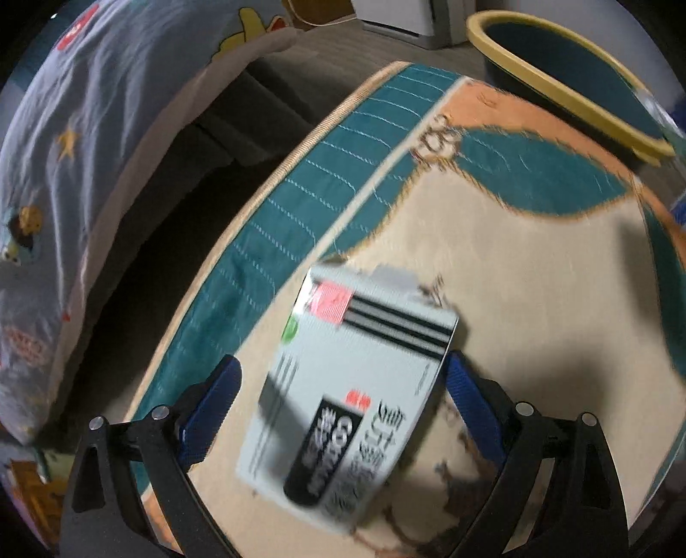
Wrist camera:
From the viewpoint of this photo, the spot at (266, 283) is 15.2 centimetres away.
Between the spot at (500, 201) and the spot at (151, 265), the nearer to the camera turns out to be the spot at (500, 201).
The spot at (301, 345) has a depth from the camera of 11.3 centimetres.
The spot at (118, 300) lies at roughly 55.9 centimetres from the camera.
